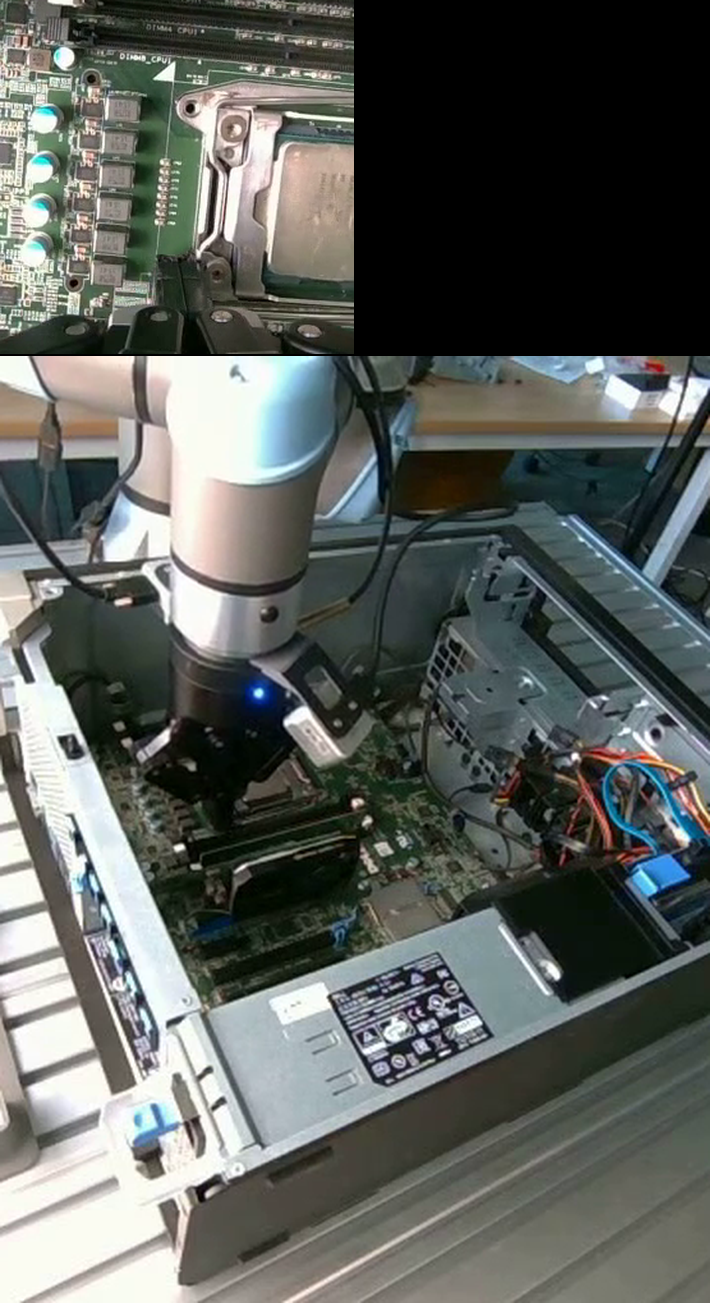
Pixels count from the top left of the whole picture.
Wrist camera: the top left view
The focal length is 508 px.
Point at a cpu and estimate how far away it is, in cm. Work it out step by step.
Position in the image: (335, 208)
Opposite edges: (326, 279), (338, 143)
Apparent span = √((338 - 326)² + (279 - 143)²) = 137 px
True span ≈ 4.3 cm
Depth = focal length × true span / apparent span = 508 × 4.3 / 137 = 15.9 cm
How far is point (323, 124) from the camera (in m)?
0.16
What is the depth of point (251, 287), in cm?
15.9
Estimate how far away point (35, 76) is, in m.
0.16
